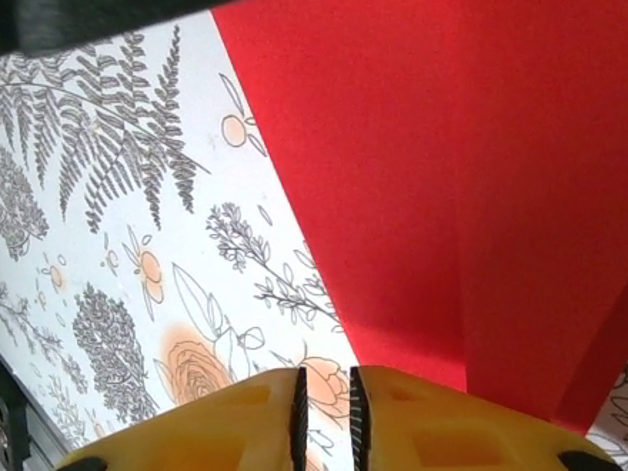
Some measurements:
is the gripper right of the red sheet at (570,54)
No
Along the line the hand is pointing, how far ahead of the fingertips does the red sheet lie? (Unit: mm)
8 millimetres
